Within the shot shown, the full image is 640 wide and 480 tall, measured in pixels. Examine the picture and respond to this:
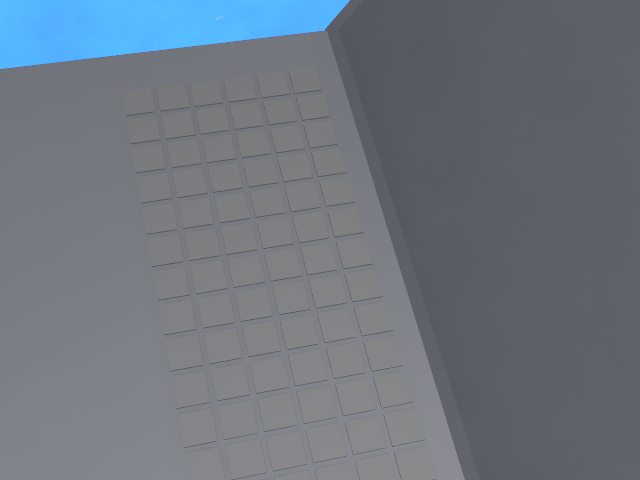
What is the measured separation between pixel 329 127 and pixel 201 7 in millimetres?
122

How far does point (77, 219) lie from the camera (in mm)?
492

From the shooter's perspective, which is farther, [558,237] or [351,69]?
[351,69]

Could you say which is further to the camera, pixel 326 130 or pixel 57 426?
pixel 326 130

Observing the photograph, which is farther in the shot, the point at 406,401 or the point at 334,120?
the point at 334,120

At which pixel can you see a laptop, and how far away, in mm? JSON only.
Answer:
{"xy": [329, 252], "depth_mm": 496}

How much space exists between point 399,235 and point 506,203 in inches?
2.93

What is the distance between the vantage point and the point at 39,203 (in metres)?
0.495

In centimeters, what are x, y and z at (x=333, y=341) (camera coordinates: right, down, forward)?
(0.7, 5.0, 47.2)

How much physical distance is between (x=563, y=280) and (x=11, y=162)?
0.947 feet

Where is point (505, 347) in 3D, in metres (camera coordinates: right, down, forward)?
(0.083, 0.048, 0.432)

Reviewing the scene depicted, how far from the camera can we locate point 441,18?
1.606 ft

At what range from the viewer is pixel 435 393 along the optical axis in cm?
46.4

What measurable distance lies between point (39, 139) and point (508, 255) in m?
0.255

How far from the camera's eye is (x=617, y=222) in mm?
391

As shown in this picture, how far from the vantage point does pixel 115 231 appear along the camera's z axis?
491 mm

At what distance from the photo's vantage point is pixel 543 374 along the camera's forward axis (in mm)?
413

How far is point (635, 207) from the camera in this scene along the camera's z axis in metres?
0.385
